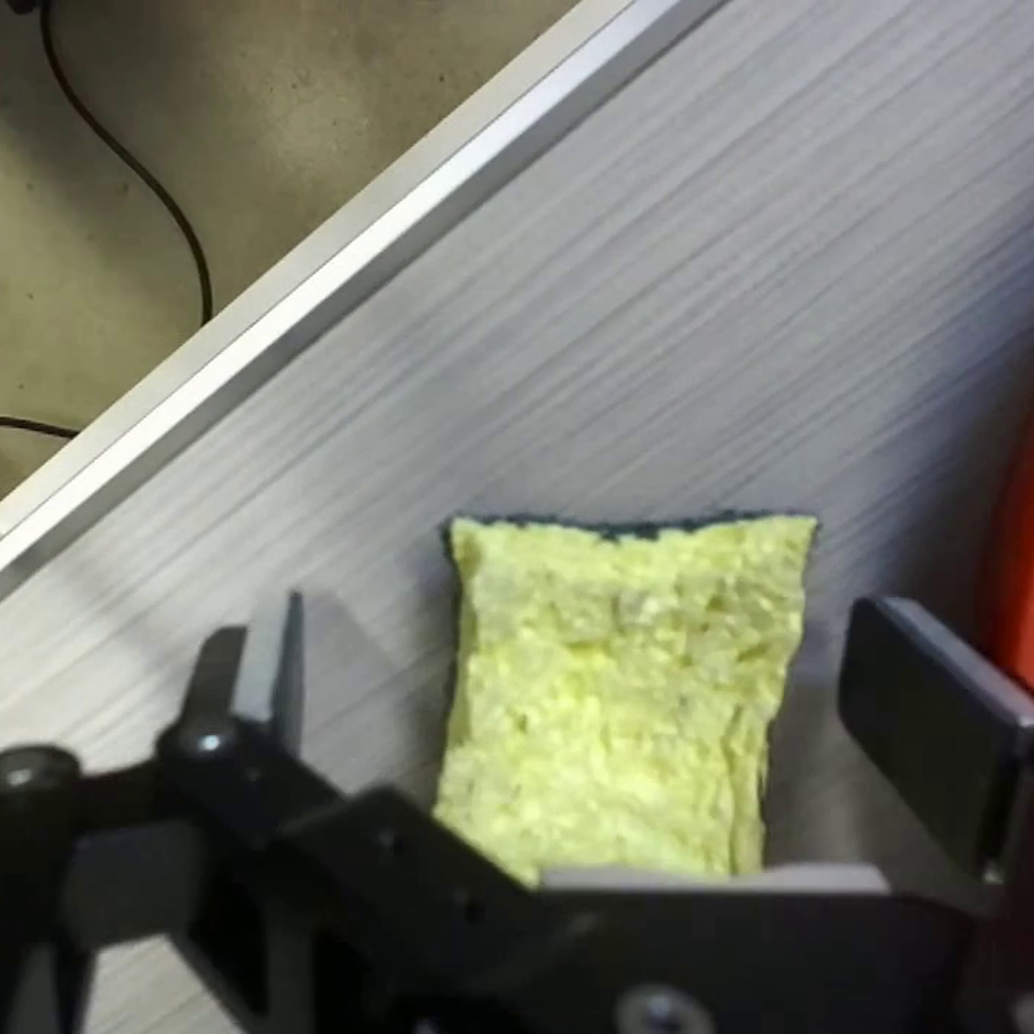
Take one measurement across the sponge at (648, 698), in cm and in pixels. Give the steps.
True span: about 4.7 cm
Opposite edges: (455, 690), (778, 705)
Span in pixels = sqrt((778 - 455)^2 + (705 - 690)^2) = 323 px
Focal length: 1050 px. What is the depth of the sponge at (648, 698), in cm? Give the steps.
Depth = focal length * true span / span in pixels = 1050 * 4.7 / 323 = 15.3 cm
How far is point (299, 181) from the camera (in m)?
1.022
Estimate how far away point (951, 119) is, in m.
0.141
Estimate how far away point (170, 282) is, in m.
1.048
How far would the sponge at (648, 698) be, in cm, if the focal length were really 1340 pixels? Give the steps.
Depth = focal length * true span / span in pixels = 1340 * 4.7 / 323 = 19.5 cm
